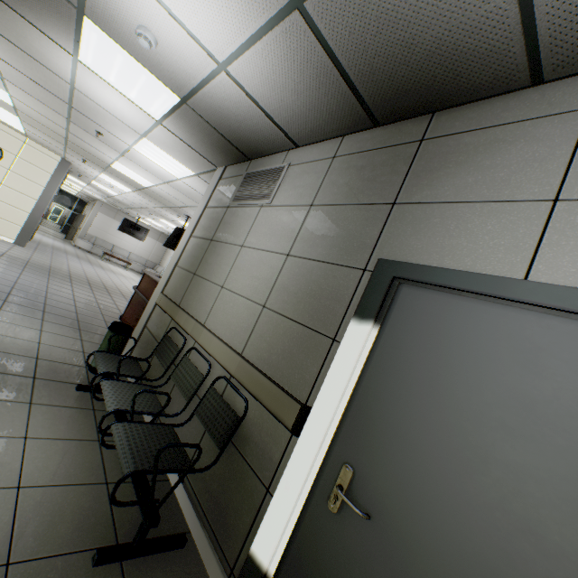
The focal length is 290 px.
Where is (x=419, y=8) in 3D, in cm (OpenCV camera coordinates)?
(65, -140, 144)

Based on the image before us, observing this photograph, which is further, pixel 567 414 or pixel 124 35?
pixel 124 35

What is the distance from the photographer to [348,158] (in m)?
2.43

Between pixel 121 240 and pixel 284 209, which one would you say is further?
pixel 121 240

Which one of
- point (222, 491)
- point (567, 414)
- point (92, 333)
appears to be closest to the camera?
point (567, 414)

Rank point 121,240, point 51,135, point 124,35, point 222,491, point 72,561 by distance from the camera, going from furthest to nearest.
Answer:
point 121,240 > point 51,135 > point 124,35 > point 222,491 > point 72,561

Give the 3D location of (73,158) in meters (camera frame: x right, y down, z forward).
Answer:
(-6.78, -4.11, 9.09)

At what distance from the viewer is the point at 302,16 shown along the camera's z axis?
1.74m

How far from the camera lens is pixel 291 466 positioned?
5.43ft

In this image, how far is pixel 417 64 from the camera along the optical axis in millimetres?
1704

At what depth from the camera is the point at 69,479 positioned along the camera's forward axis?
6.48 ft

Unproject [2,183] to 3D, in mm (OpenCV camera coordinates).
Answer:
(-9061, -3325, 9133)

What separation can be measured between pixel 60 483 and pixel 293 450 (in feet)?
5.19

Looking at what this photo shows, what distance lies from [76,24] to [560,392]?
4.54 m

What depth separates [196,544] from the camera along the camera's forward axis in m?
1.93

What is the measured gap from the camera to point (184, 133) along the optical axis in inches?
155

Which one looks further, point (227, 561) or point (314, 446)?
point (227, 561)

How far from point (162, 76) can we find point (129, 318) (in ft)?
15.0

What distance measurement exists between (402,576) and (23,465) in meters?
2.34

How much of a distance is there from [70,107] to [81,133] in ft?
4.31

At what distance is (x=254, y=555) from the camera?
160 cm

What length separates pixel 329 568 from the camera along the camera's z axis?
1.33 meters

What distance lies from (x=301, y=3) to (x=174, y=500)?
344 centimetres
